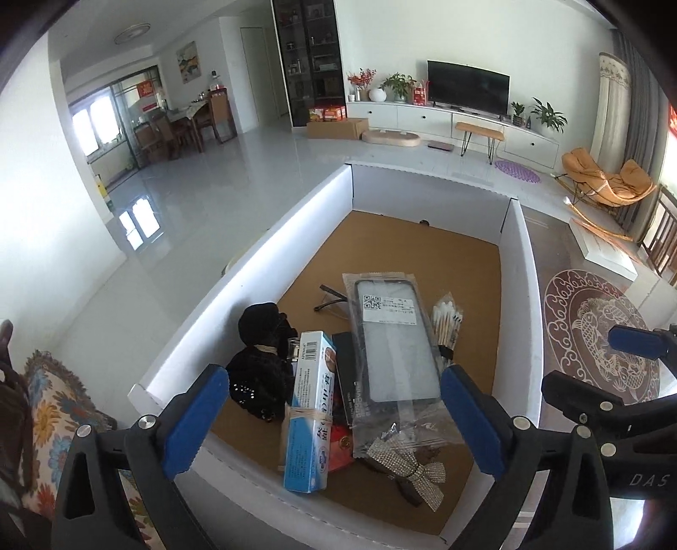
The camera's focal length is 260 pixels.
Q: So how far away from us is the blue-white toothpaste box in this picture in cm? Leave out the unit.
A: 17.6
Q: From where this photo was taken, how far away is the rhinestone bow in cm? Leave out the unit.
A: 17.4
Q: Checking: how far is the surface at (132, 164) from my camera right now in cm? Leave out the unit.
A: 325.0
Q: What's the distance to the white box at (254, 262) from the camera position in cm? Leave out the unit.
A: 28.6
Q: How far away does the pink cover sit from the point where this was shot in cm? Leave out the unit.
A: not in view
